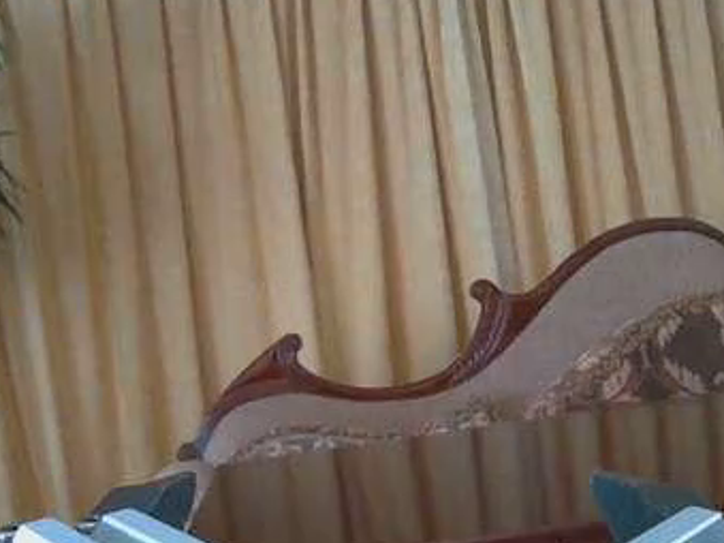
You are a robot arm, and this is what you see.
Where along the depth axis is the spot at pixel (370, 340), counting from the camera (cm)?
Its depth is about 287.9 cm.
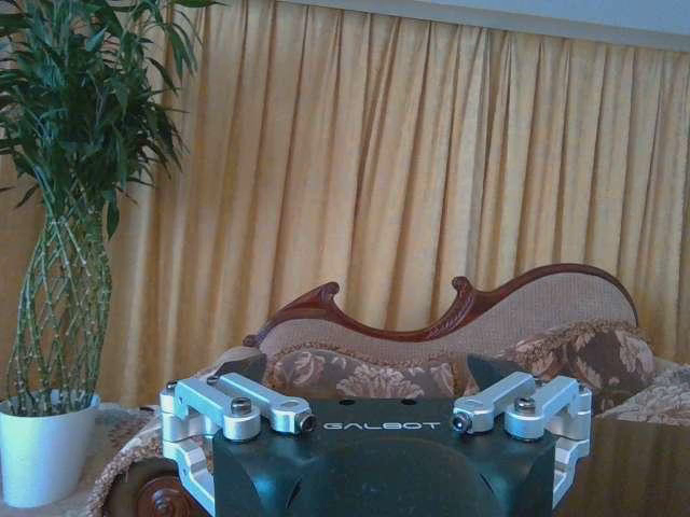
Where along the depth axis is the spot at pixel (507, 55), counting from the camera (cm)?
Its depth is about 237.4 cm.
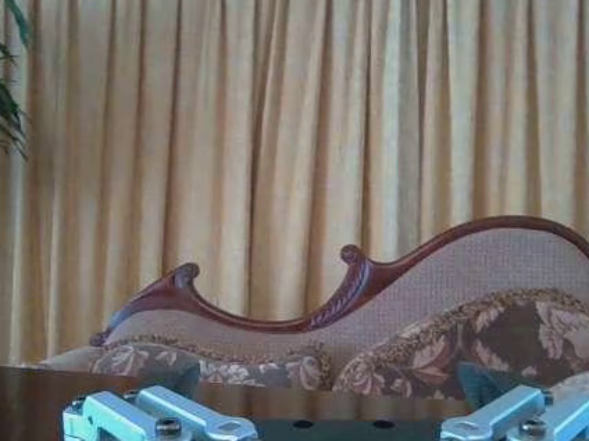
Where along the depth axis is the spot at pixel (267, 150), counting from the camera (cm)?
Its depth is about 240.0 cm.
